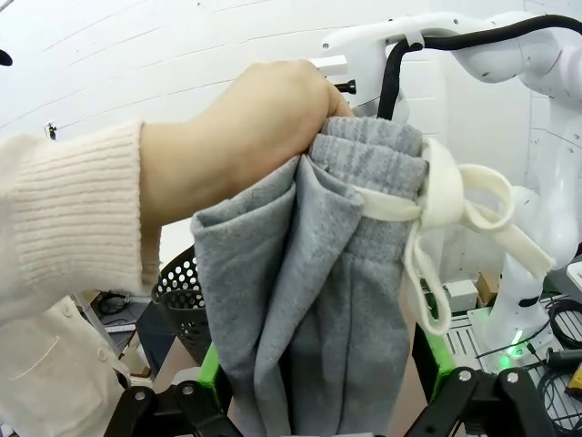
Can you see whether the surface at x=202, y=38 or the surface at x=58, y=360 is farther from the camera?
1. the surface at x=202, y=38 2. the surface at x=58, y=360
1

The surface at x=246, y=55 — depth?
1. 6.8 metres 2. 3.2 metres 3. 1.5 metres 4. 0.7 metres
3

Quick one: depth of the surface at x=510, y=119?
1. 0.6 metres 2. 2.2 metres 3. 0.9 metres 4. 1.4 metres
4

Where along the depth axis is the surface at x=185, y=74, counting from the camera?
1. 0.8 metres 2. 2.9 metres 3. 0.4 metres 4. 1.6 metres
4

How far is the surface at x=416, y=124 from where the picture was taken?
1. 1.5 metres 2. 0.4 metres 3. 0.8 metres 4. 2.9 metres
1

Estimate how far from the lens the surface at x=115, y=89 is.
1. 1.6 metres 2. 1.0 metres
1

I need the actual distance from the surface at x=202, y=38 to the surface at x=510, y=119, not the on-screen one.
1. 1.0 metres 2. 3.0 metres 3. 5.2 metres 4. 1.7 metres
4

